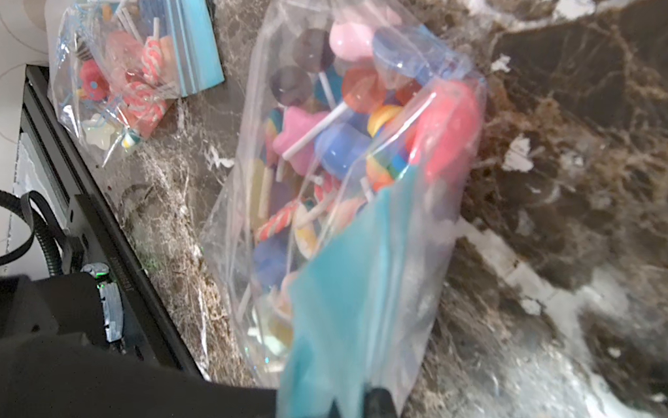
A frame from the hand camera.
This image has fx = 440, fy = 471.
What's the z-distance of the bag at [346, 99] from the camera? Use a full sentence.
The distance from the camera to the bag at [346, 99] is 0.143 m.

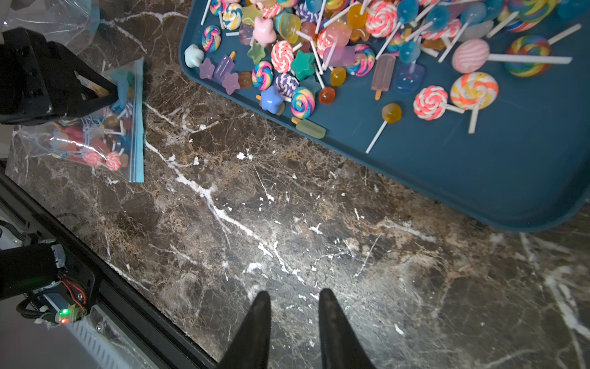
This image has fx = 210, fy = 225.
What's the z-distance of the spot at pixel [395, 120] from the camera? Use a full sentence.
The distance from the camera to the spot at pixel [395, 120] is 0.169 m.

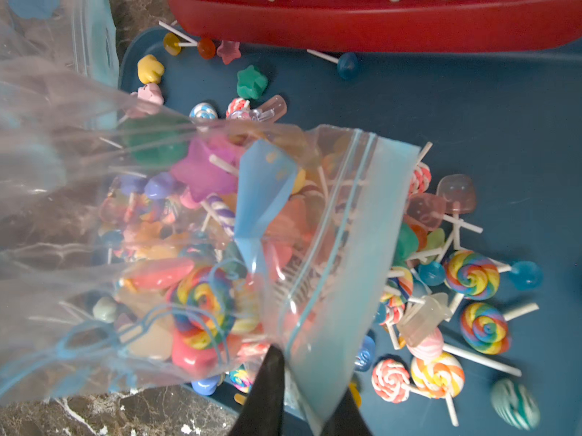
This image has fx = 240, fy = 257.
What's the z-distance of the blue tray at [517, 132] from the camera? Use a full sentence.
The distance from the camera to the blue tray at [517, 132] is 0.138 m.

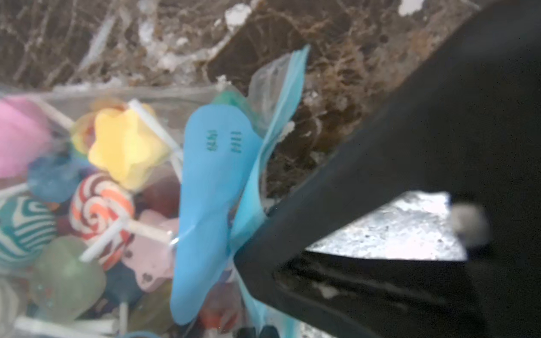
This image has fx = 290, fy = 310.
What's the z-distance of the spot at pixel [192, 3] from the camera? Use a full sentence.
The distance from the camera to the spot at pixel [192, 3] is 0.102 m.

